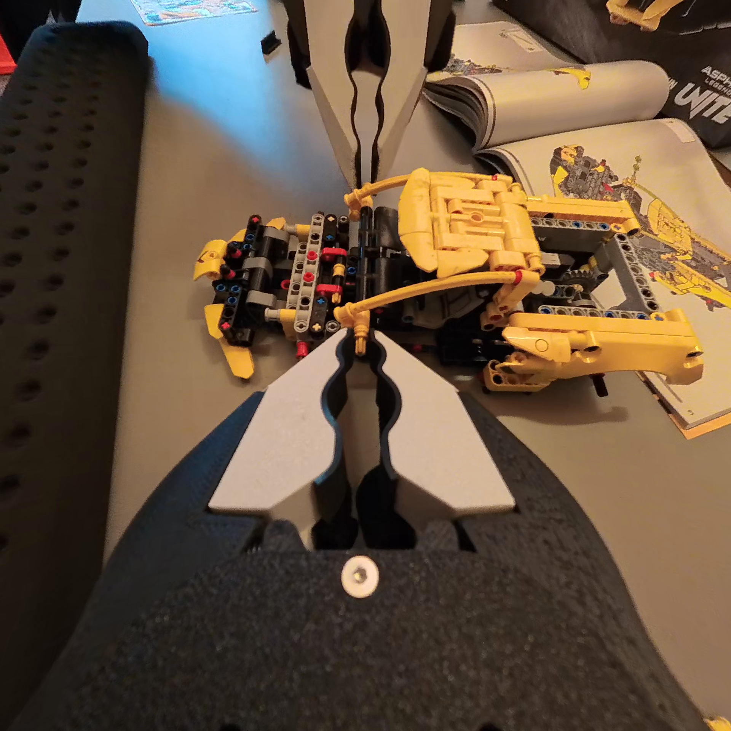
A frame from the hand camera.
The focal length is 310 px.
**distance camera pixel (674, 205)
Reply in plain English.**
Pixel (674, 205) is at a depth of 25.0 cm.

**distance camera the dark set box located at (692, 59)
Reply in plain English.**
The dark set box located at (692, 59) is at a depth of 28.9 cm.

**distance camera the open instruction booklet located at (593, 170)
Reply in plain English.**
The open instruction booklet located at (593, 170) is at a depth of 24.7 cm.

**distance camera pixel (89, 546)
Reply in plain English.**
Pixel (89, 546) is at a depth of 12.8 cm.

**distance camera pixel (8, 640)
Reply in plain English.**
Pixel (8, 640) is at a depth of 10.5 cm.

